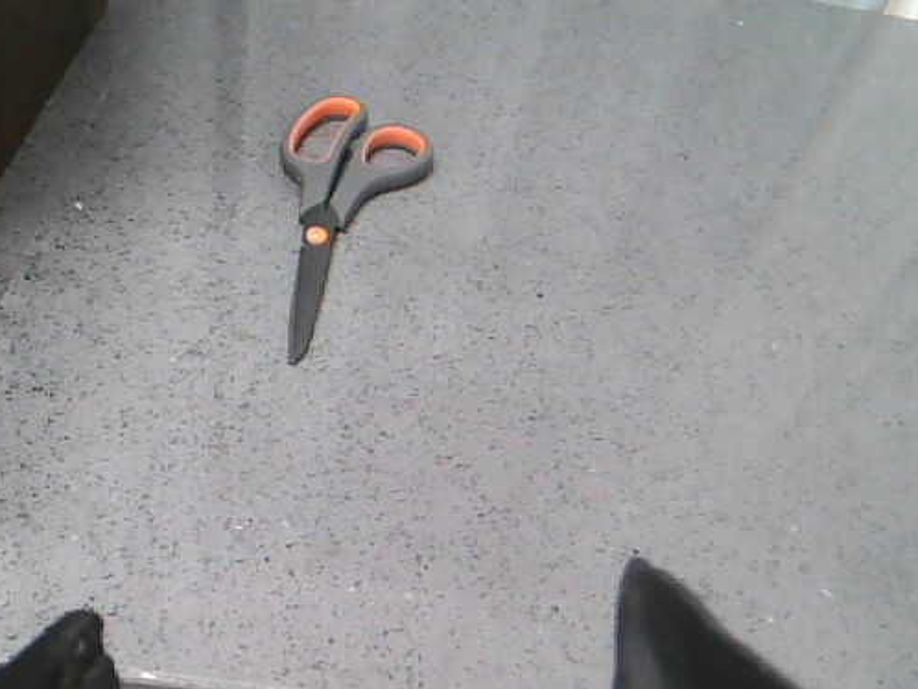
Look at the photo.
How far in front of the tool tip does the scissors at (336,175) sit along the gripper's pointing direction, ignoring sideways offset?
Roughly 37.9 cm ahead of the tips.
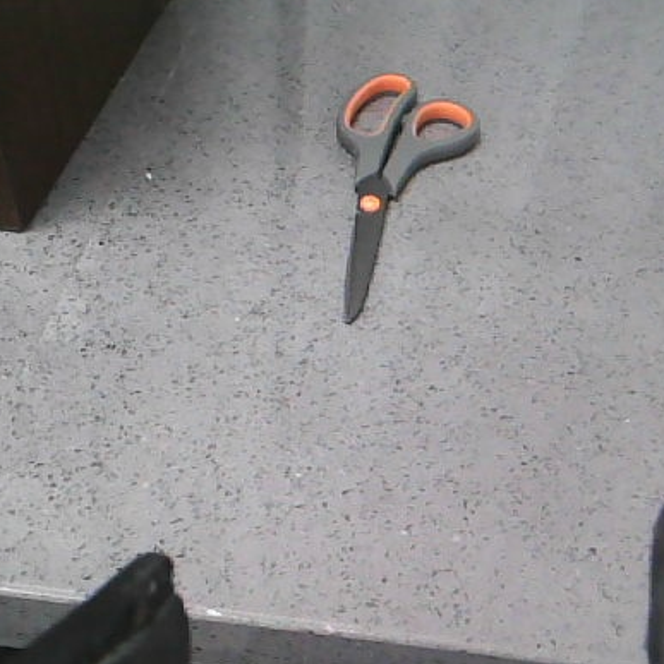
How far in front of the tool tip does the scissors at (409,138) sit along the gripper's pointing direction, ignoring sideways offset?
Roughly 38.6 cm ahead of the tips.
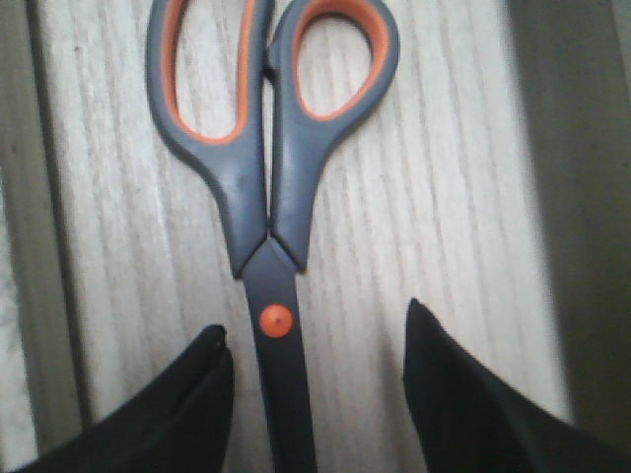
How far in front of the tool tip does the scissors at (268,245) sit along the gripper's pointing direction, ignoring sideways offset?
Roughly 3.7 cm ahead of the tips.
